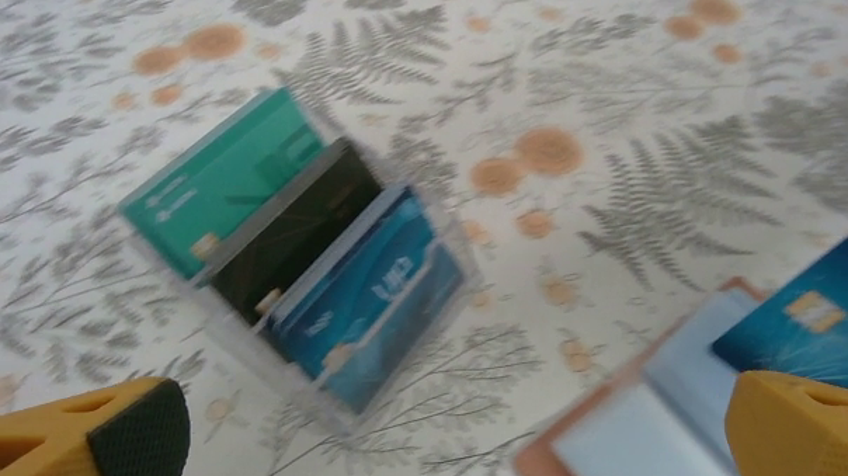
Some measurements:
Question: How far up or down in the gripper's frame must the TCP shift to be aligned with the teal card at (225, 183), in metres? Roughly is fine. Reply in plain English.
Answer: The gripper's vertical error to the teal card at (225, 183), expressed in its own frame, is 0.03 m down.

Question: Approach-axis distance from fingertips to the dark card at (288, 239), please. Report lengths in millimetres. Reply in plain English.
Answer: The approach-axis offset between the TCP and the dark card at (288, 239) is 139 mm.

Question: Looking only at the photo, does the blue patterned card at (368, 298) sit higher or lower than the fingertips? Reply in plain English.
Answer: The blue patterned card at (368, 298) is higher in the photo.

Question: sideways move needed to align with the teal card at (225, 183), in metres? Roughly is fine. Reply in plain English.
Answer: I need to move sideways to line up with the teal card at (225, 183), and the move is 0.10 m to the left.

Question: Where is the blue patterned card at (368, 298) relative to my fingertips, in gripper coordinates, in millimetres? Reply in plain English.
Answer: Using the gripper's own axes, the move from the fingertips to the blue patterned card at (368, 298) is 37 mm to the left, 74 mm down and 132 mm forward.

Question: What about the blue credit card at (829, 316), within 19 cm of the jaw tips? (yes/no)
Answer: Yes

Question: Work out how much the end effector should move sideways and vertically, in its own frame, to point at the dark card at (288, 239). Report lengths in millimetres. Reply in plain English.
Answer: The sideways and vertical offset from the gripper's axis to the dark card at (288, 239) is 71 mm to the left and 48 mm down.

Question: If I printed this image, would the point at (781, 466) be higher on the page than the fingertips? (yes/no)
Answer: No.

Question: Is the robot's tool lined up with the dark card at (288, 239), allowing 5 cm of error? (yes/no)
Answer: No

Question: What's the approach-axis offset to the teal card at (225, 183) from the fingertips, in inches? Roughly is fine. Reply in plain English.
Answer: Depth-wise, along the approach, the teal card at (225, 183) lies in front of the fingers by 6 in.

